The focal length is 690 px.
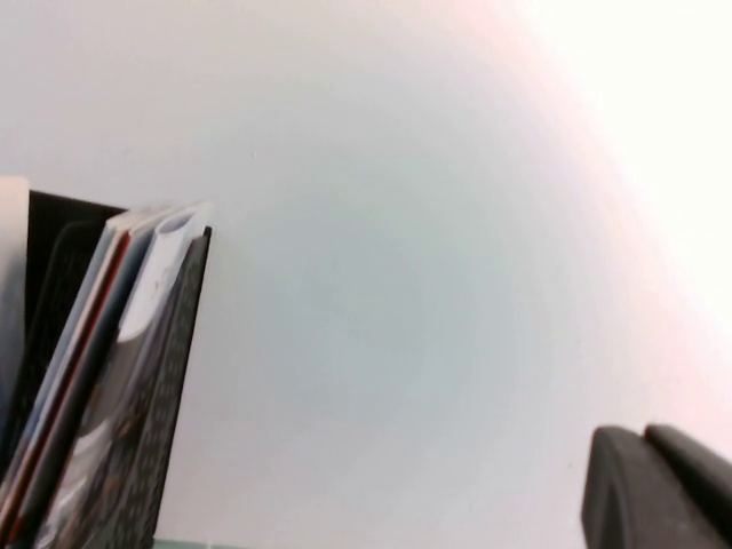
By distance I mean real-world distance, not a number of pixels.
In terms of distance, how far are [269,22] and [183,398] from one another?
29.0 cm

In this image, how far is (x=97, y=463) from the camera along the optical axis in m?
0.39

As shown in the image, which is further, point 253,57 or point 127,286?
point 253,57

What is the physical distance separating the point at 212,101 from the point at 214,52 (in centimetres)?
3.5

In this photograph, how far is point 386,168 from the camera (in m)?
0.52

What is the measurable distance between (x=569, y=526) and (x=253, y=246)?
1.111ft

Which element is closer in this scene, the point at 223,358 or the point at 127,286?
the point at 127,286

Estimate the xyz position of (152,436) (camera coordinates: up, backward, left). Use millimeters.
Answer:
(-106, -480, 141)

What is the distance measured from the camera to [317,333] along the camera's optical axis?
21.04 inches

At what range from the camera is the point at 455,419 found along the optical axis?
1.796 ft

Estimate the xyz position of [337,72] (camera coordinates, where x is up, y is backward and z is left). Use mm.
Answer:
(154, -509, 14)

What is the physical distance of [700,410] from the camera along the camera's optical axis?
1.817ft

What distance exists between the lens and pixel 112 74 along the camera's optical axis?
0.51 metres

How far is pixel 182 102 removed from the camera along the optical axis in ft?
1.67

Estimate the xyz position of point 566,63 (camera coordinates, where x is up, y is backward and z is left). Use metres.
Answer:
(0.162, -0.514, -0.155)

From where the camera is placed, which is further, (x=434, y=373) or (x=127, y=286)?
(x=434, y=373)

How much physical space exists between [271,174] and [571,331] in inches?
10.27

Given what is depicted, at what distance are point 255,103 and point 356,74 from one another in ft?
0.25

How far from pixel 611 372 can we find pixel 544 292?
0.276 ft

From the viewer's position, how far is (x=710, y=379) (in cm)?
55.1

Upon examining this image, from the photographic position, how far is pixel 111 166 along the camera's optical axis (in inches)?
20.22
